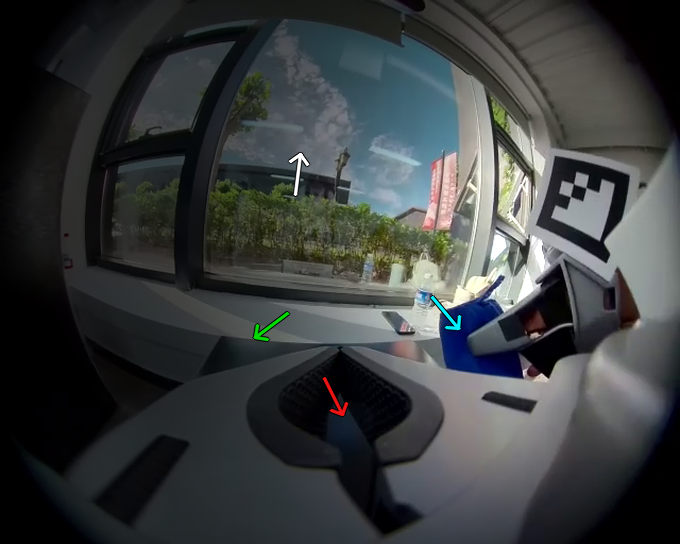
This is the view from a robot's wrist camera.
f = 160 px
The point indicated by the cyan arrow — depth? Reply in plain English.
Somewhere near 5.7 inches.

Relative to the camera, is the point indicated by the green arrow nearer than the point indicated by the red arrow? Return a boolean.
False

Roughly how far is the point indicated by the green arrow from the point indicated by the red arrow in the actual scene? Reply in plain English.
roughly 13.7 inches

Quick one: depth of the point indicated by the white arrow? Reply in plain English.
Somewhere near 25.2 inches.

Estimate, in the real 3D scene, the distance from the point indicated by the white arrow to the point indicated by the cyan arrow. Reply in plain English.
roughly 32.8 inches

